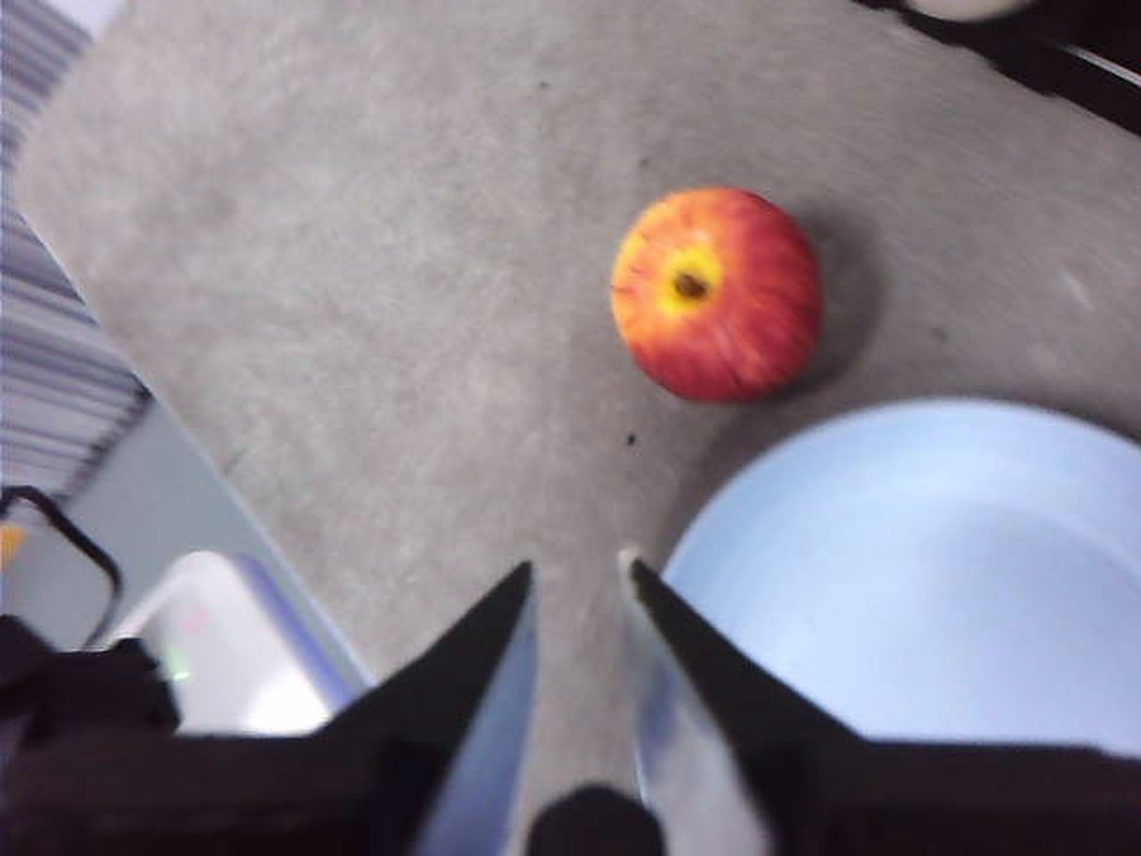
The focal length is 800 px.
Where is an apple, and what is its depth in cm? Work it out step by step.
Pixel: (719, 295)
Edges: (716, 188), (716, 402)
Span in pixels = 402 - 188 = 214 px
Actual span ≈ 7.1 cm
Depth = focal length · actual span / span in pixels = 800 · 7.1 / 214 = 26.5 cm
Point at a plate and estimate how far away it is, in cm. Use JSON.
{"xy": [927, 571], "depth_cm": 27.2}
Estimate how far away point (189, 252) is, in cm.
45.2
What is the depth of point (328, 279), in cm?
40.7
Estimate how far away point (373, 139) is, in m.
0.416
